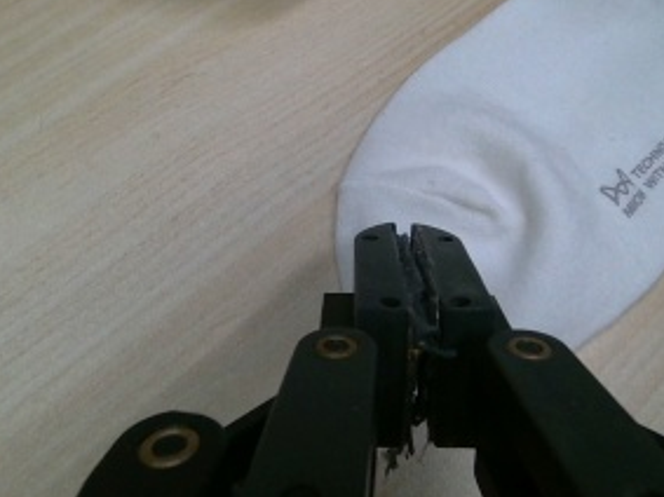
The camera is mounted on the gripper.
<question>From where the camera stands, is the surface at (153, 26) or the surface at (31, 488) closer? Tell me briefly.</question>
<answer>The surface at (31, 488) is in front.</answer>
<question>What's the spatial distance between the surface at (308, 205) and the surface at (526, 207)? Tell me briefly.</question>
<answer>About 4.9 cm.</answer>
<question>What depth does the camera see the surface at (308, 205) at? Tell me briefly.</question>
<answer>The depth is 11.8 cm.</answer>
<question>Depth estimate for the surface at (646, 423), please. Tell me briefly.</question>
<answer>The depth is 11.0 cm.</answer>
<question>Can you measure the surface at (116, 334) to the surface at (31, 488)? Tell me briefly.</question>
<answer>Close to 3.0 cm.</answer>
